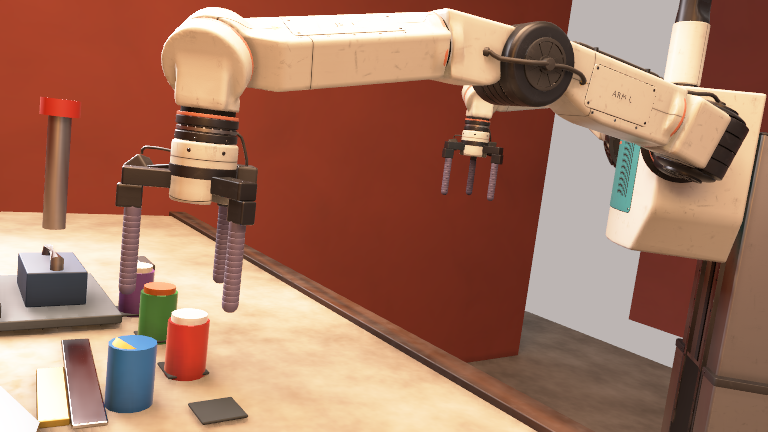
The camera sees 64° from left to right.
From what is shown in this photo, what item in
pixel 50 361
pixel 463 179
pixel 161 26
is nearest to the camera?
pixel 50 361

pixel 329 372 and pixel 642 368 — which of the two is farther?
pixel 642 368

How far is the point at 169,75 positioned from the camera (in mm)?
625

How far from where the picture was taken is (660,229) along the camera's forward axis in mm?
1097

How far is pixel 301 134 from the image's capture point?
2.76 metres

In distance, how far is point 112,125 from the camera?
2310 mm

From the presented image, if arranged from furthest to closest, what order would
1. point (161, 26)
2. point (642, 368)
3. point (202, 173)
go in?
point (642, 368) → point (161, 26) → point (202, 173)

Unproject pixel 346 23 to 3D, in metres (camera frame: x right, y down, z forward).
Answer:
(-0.041, -0.213, 0.685)

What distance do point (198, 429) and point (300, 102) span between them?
7.481 ft

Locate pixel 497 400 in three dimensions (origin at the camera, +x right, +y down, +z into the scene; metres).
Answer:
(0.127, 0.207, 0.694)

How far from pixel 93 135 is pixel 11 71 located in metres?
0.33

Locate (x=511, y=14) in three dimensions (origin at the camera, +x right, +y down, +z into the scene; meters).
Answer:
(0.688, -1.088, 3.346)

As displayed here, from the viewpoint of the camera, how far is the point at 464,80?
29.15 inches

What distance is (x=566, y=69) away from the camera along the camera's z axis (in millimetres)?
769

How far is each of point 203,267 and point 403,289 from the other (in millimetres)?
2139

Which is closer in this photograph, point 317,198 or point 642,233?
point 642,233

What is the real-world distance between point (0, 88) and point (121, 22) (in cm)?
46.9

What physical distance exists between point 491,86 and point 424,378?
37.5cm

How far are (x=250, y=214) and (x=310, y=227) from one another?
2.27 m

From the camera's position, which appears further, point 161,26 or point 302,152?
point 302,152

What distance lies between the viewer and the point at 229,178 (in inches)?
24.84

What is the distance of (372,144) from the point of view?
298.1 centimetres

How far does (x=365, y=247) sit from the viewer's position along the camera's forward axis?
306.1cm
